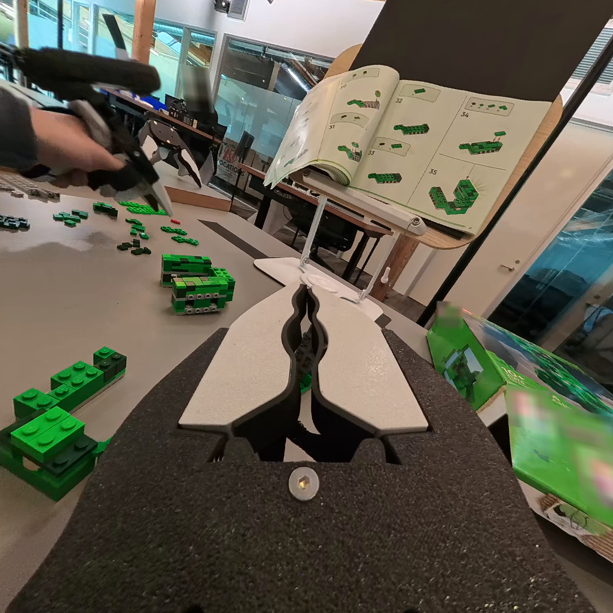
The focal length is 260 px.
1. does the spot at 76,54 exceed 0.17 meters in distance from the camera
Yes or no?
Yes
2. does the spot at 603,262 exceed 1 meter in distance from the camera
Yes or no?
Yes
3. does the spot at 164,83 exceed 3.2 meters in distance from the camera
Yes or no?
Yes
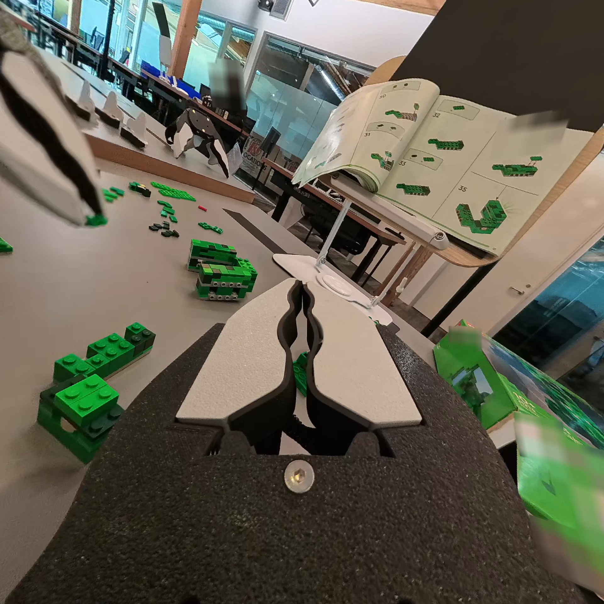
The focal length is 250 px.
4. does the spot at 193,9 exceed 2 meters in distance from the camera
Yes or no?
Yes
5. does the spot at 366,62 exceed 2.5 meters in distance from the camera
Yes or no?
Yes
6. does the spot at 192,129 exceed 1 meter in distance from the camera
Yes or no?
No
